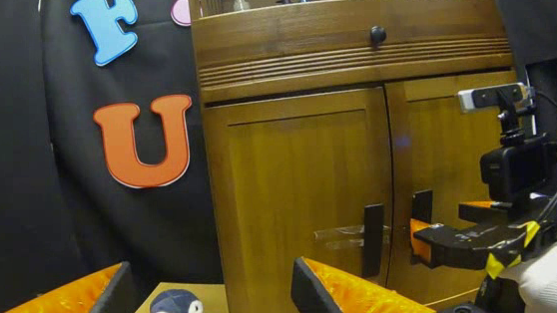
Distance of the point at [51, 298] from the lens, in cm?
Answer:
8.8 cm.
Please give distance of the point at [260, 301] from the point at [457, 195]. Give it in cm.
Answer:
Somewhere around 37.7 cm.
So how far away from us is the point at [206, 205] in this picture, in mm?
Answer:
Estimated at 897 mm.
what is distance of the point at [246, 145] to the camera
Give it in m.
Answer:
Somewhere near 0.438 m.
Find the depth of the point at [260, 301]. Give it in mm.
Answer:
Looks like 492 mm.
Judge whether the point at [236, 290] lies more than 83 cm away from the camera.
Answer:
No.
